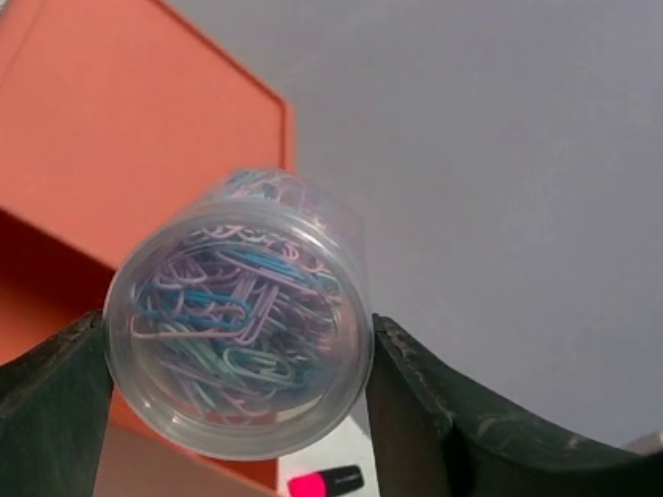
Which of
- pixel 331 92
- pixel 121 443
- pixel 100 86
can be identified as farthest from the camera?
pixel 331 92

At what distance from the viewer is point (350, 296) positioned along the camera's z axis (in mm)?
133

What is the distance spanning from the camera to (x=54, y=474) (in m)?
0.100

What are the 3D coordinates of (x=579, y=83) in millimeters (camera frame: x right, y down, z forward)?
(202, -136, 535)

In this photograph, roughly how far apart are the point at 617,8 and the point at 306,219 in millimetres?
468

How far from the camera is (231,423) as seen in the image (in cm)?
13.6

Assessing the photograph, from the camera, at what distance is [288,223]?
13.1 cm

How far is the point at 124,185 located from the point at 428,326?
0.467m

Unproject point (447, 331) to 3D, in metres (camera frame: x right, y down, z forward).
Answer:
(0.121, 0.088, 0.675)

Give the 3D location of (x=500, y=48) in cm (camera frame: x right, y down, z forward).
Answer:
(14.0, -16.7, 53.9)

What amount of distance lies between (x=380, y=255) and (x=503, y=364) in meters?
0.176

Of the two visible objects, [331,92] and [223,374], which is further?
[331,92]

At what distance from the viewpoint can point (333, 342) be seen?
135 millimetres

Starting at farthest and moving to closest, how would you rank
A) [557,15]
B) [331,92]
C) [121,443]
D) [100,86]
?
[331,92] → [557,15] → [100,86] → [121,443]

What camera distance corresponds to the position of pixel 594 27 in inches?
20.26

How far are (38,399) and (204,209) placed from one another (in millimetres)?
53

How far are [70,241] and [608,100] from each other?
46.2 centimetres

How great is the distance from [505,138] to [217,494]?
424 millimetres

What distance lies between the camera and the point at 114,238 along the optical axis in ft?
0.818

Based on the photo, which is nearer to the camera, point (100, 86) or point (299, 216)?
point (299, 216)

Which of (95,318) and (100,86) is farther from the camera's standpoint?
(100,86)

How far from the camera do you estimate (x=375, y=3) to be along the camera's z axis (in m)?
0.548

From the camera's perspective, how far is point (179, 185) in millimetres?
299
